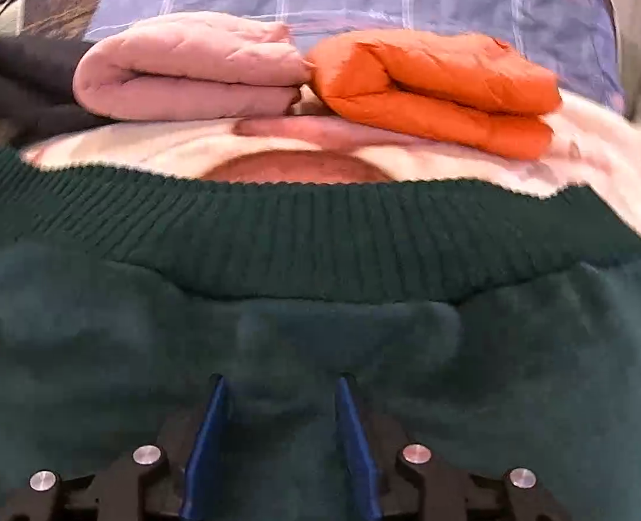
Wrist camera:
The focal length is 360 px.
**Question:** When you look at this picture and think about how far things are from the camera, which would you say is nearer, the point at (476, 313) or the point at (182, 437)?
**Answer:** the point at (182, 437)

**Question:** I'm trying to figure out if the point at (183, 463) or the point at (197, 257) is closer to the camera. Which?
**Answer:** the point at (183, 463)

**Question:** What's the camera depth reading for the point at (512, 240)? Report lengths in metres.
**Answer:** 0.142 m

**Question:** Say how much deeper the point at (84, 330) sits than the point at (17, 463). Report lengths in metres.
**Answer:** 0.037 m

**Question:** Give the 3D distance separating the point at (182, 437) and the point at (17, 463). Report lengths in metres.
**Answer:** 0.057 m

